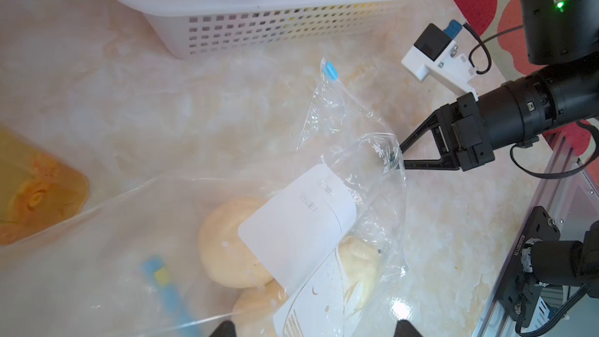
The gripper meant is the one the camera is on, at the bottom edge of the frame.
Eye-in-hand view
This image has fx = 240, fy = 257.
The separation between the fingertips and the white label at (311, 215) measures 6.2 centimetres.
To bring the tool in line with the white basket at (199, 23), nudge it left.
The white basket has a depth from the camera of 19.7 centimetres.
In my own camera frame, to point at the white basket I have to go up.
